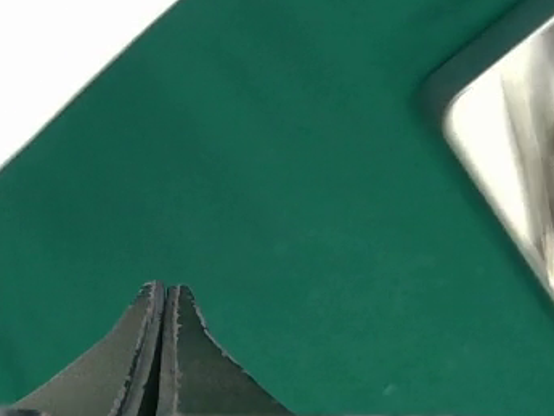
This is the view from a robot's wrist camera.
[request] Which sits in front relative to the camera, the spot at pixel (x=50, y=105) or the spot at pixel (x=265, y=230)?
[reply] That's the spot at pixel (x=50, y=105).
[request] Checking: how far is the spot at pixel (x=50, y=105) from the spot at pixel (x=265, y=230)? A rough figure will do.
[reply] Somewhere around 4 inches.
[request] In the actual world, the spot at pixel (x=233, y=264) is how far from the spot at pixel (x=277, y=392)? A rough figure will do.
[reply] Estimated: 3 inches.
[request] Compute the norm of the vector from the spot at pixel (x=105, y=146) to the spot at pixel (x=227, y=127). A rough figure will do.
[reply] Roughly 2 inches in a straight line.
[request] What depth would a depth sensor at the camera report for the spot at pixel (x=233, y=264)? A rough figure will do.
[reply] It's roughly 11 inches from the lens.
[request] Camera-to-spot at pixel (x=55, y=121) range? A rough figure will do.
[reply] 10 inches, roughly.
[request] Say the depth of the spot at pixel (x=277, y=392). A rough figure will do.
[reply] Maybe 12 inches.
